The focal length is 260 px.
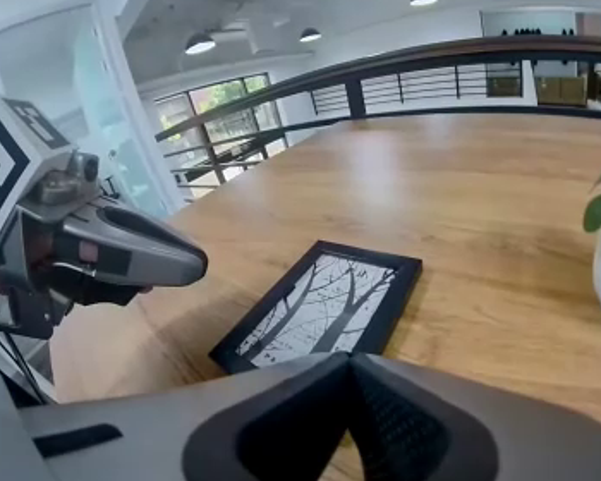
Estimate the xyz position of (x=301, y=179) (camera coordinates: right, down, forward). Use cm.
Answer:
(0.0, -11.6, 48.7)

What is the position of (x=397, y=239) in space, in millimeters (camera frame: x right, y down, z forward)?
(100, 0, 255)

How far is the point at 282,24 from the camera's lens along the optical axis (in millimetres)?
4421

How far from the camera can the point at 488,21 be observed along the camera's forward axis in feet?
10.710

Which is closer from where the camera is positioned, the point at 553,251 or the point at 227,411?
the point at 227,411

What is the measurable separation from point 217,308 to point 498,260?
26.8 cm

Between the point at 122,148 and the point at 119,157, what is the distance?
9.98 inches

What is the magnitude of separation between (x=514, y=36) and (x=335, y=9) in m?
5.678

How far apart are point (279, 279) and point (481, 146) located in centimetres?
43.3

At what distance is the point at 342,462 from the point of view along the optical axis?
115 mm

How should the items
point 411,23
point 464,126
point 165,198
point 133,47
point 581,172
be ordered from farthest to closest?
1. point 411,23
2. point 133,47
3. point 165,198
4. point 464,126
5. point 581,172

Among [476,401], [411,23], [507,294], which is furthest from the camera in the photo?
[411,23]

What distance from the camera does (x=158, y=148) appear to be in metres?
2.257

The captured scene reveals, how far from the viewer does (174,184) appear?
2449 millimetres

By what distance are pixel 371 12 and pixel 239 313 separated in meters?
6.240

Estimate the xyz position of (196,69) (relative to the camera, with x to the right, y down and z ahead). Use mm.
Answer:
(-2000, -3059, 4164)

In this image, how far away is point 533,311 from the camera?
136 mm

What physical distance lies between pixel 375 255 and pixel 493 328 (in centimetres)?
11.9

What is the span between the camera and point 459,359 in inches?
5.38

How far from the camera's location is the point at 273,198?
0.447 meters

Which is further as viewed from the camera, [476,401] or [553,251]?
[553,251]

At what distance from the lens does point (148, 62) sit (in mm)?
3568

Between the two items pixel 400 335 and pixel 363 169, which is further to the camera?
pixel 363 169
